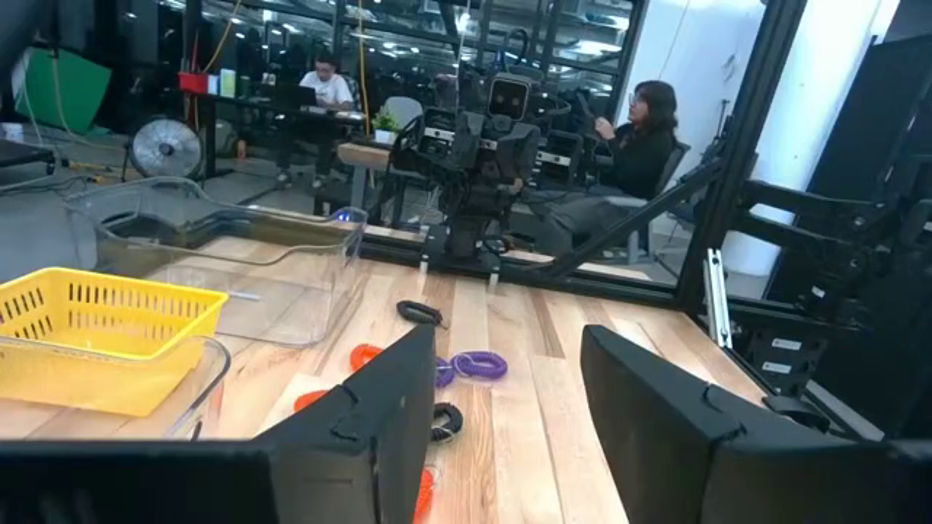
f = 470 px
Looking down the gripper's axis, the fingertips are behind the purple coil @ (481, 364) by 0.325 m.
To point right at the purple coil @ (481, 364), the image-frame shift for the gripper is down.
